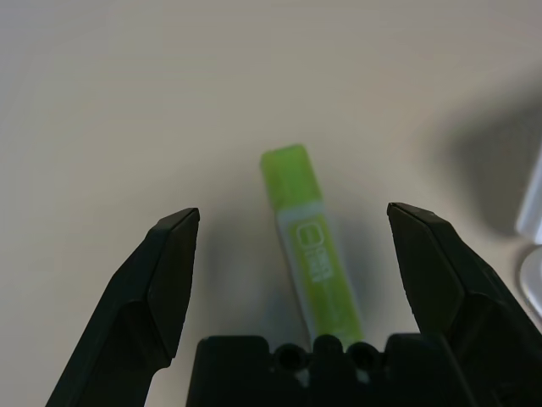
how far away is the surface at (269,128) from the camera in this shot
[cm] Answer in JSON.
Answer: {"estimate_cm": 19.1}
depth from camera for the surface at (430,57)
[cm] Answer in JSON.
Answer: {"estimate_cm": 20.1}
What's the camera depth reading for the surface at (458,165) (cm)? Answer in JSON.
Answer: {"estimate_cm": 17.5}
Checking: how far is the highlighter @ (311,253) from my camera right now (cm)? Answer in JSON.
Answer: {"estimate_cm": 15.5}
Along the viewing direction, how far away is the surface at (219,181) (cm)? Answer in JSON.
Answer: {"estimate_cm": 18.1}
Range to the surface at (446,158) (cm)? Answer in JSON.
Answer: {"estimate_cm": 17.7}
depth of the surface at (6,164)
[cm] Answer in JSON.
Answer: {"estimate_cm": 19.2}
Please report the distance between the lens and the surface at (234,161). [cm] Answer in JSON.
Answer: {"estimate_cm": 18.5}
